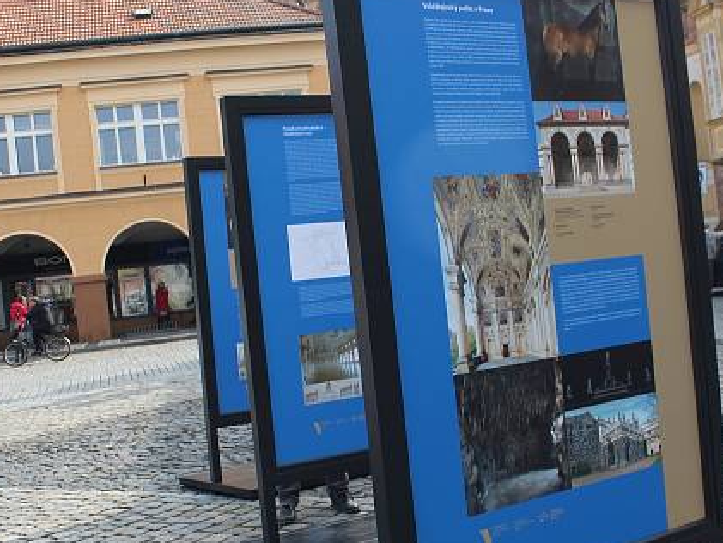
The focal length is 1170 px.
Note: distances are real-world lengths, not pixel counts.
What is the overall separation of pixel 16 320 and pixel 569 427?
26.7m

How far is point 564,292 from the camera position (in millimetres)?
3458

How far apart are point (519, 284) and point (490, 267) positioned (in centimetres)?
12

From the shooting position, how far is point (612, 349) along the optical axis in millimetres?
3565

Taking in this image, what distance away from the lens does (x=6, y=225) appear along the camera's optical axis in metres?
33.2

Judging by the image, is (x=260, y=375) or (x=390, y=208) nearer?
(x=390, y=208)

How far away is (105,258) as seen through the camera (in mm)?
34179

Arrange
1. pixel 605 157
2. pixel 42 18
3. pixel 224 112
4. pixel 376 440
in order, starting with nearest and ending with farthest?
pixel 376 440
pixel 605 157
pixel 224 112
pixel 42 18

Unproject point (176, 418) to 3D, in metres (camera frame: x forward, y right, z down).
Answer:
(12.72, -2.03, 1.60)

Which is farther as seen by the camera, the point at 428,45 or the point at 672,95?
the point at 672,95

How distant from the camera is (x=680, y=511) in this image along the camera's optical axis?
3.74 metres

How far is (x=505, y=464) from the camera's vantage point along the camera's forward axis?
3271 mm

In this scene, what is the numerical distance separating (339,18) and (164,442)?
8472 mm

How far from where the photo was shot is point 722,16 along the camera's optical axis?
96.1ft

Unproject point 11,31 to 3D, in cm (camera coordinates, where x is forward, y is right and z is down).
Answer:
(3434, -1028, -702)

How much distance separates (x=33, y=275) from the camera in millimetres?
35240

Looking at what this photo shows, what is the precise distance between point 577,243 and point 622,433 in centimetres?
60

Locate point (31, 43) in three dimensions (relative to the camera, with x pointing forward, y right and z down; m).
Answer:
(33.63, -9.48, -6.53)

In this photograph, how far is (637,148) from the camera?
3727 millimetres

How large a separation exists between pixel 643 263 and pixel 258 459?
9.37 ft

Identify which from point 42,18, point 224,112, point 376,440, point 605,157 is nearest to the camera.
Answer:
point 376,440

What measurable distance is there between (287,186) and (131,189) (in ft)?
92.6
